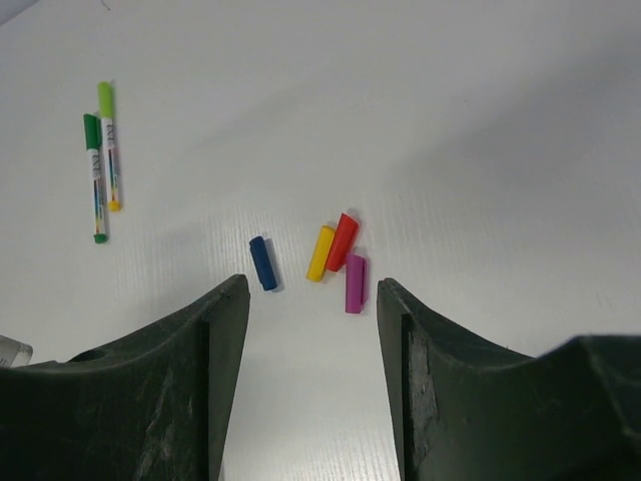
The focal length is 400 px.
measured distance the spot at (x=360, y=36) to the blue cap located at (x=263, y=264)	194 mm
the blue cap located at (x=263, y=264) camera distance	305 mm
the spot at (x=338, y=101) z distance from camera	309 mm
extra depth of the spot at (x=261, y=71) over the spot at (x=466, y=243)	84 mm
the spot at (x=516, y=157) z distance from camera	254 mm
true distance the spot at (x=516, y=157) to the spot at (x=261, y=71)	221 mm
distance from camera to the spot at (x=360, y=36)	310 mm
